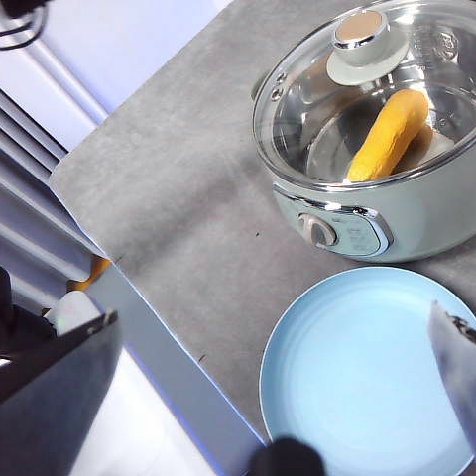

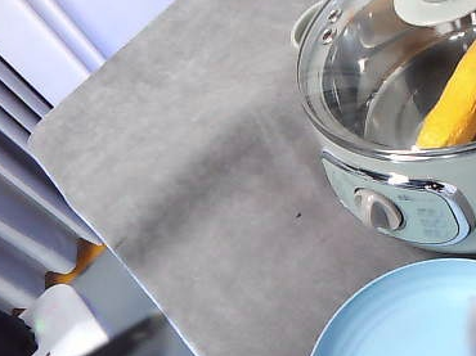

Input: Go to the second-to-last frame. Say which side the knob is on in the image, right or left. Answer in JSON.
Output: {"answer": "right"}
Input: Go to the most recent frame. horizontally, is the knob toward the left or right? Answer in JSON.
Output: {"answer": "right"}
